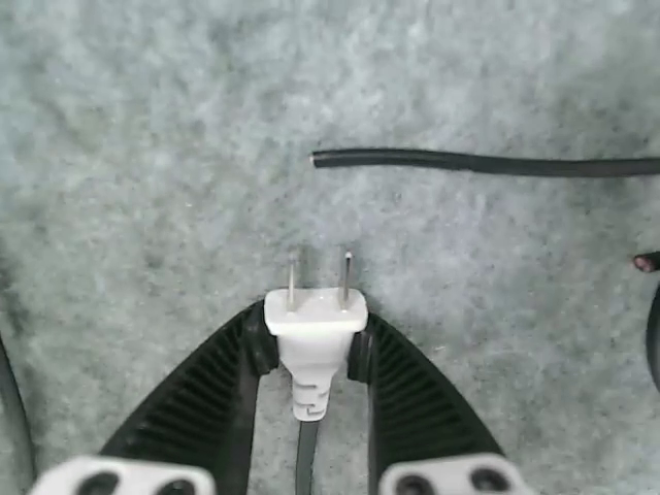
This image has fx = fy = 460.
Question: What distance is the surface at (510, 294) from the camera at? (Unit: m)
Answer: 0.121 m.

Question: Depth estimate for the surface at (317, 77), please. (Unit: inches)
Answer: 3.7 in.

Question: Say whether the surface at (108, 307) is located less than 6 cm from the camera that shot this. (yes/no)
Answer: No.

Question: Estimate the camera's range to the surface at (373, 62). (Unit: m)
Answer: 0.094 m.

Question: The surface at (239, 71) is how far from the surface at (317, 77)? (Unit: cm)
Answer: 1.6 cm.

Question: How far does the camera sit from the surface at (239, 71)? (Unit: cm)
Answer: 9.4 cm.

